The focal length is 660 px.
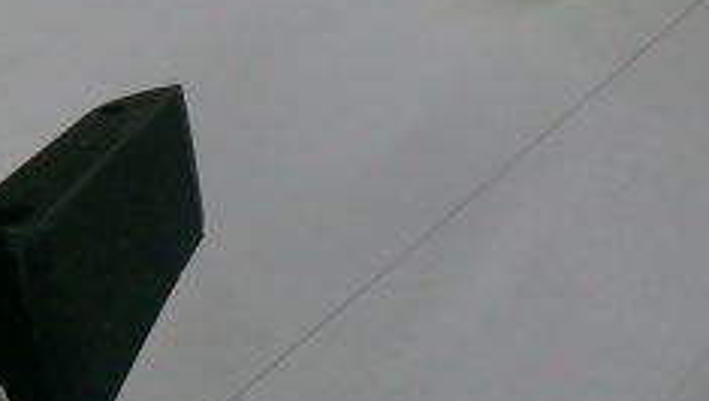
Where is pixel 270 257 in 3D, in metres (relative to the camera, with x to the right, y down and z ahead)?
(-0.027, 0.019, 0.219)

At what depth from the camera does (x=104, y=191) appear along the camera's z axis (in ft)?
0.256

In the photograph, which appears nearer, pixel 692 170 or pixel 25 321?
pixel 25 321

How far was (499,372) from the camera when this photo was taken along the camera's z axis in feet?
0.662

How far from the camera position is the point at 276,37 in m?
0.257

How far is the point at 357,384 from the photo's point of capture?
20.2 cm

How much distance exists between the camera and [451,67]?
0.250m

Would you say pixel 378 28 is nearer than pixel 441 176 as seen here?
No

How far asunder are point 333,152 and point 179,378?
0.089m

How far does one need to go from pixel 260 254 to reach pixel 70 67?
4.14 inches

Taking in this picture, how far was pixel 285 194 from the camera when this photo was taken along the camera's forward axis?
0.750ft

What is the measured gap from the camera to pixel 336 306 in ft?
0.695

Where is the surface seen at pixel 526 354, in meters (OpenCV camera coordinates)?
(0.055, 0.049, 0.204)

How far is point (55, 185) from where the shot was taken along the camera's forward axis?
0.074 metres

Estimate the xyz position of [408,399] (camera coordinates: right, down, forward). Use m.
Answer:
(0.017, 0.060, 0.200)

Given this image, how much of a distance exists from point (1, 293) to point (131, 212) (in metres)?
0.018

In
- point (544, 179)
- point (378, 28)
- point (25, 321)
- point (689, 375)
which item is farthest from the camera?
point (378, 28)

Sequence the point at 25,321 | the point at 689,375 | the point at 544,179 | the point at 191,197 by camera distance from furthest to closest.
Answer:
the point at 544,179 > the point at 689,375 > the point at 191,197 > the point at 25,321

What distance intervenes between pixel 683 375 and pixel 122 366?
0.180 m

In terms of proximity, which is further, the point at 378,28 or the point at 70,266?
the point at 378,28

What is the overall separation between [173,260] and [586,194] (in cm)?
17.0

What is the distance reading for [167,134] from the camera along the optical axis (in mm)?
92

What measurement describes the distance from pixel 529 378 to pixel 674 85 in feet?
0.430
